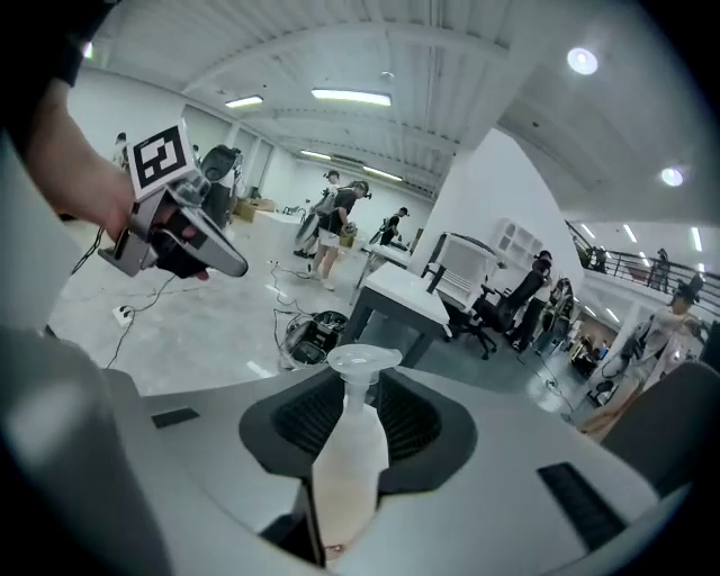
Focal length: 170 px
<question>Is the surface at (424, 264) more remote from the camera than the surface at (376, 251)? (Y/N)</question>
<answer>Y.</answer>
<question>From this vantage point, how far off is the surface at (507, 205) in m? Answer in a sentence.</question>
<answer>The camera is separated from the surface at (507, 205) by 2.44 m.</answer>
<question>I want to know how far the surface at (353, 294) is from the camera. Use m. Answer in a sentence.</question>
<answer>The surface at (353, 294) sits 2.31 m from the camera.</answer>
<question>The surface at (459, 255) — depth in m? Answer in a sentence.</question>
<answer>Measured from the camera, the surface at (459, 255) is 1.33 m away.</answer>
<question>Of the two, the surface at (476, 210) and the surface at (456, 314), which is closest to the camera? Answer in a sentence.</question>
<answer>Checking the surface at (476, 210) against the surface at (456, 314), the one with less depth is the surface at (456, 314).</answer>
